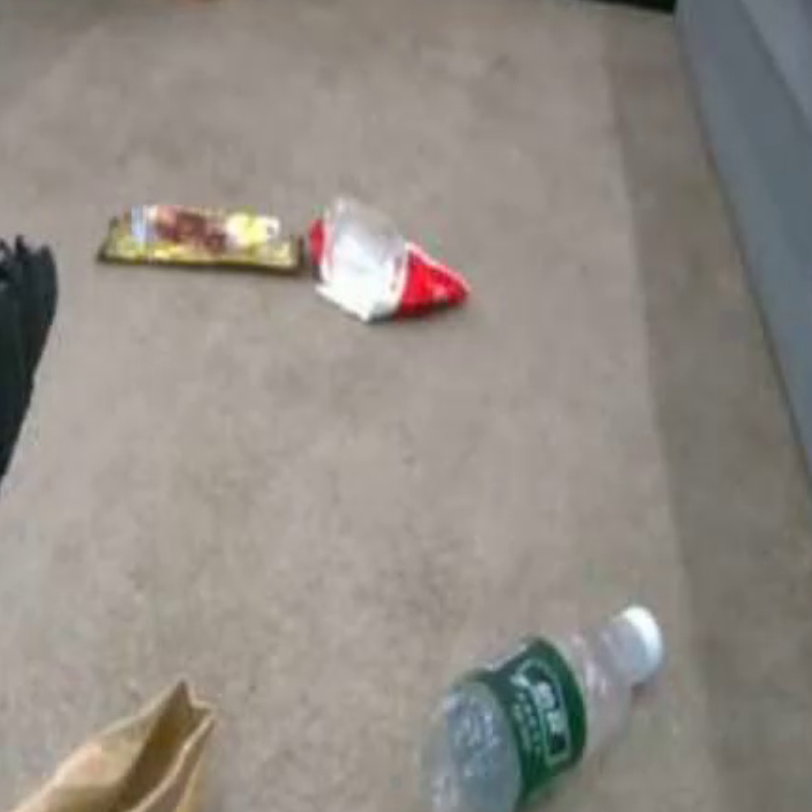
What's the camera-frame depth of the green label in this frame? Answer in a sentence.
It's roughly 0.505 m from the lens.

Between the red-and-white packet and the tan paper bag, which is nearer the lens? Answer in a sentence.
The tan paper bag is in front.

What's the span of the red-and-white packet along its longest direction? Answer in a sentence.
It comes to about 0.135 m.

